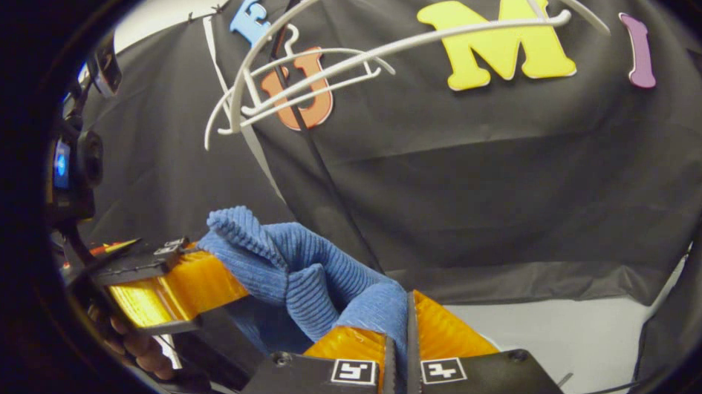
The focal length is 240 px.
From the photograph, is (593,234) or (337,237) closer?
(593,234)

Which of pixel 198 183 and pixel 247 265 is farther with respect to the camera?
pixel 198 183

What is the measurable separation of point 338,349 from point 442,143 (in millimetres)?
677

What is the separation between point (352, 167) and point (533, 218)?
0.667 meters

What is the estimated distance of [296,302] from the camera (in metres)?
0.125

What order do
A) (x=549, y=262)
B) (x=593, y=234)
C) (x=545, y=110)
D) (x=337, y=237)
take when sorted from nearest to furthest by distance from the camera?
(x=545, y=110) < (x=593, y=234) < (x=549, y=262) < (x=337, y=237)

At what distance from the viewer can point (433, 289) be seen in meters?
0.977

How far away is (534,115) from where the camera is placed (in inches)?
17.73

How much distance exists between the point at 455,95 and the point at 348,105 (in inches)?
13.16

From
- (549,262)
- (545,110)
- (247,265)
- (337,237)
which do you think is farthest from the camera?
(337,237)

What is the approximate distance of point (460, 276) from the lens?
3.027 feet

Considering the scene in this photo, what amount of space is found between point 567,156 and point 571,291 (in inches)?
27.82

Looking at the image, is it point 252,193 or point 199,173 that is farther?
point 252,193

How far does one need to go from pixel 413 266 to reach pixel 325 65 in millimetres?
989

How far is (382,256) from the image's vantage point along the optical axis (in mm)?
1072

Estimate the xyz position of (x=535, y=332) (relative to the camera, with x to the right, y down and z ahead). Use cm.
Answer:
(68.8, 62.0, 57.8)

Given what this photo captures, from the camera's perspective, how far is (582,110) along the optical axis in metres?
0.346

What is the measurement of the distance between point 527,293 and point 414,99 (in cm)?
99.8

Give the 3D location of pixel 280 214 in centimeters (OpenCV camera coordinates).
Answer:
(-33.1, 8.7, 107.6)

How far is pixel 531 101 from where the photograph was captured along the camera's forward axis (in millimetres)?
434

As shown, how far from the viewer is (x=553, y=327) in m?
0.538

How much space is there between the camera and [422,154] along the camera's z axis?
69.8 cm

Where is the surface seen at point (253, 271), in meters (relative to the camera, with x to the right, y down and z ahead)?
(-0.059, 0.048, 0.127)
